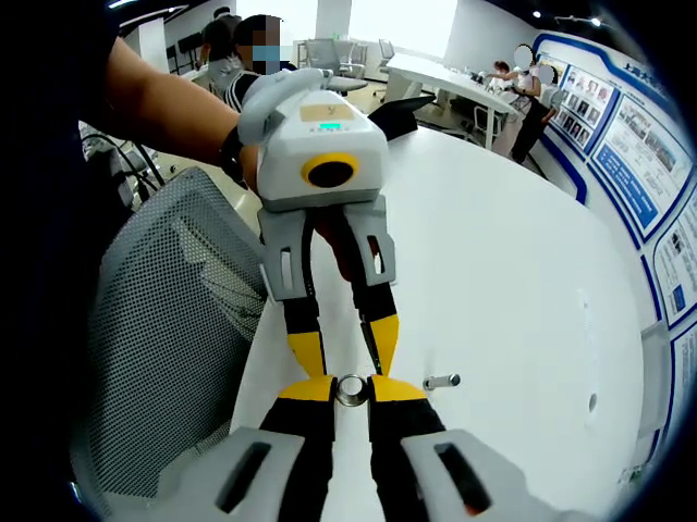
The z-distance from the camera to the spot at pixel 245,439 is 46mm.
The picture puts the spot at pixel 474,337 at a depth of 251mm.
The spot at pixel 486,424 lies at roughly 193mm from the camera.
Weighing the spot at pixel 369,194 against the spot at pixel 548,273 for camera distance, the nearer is the spot at pixel 369,194.
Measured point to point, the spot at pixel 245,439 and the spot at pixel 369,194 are 141mm apart.
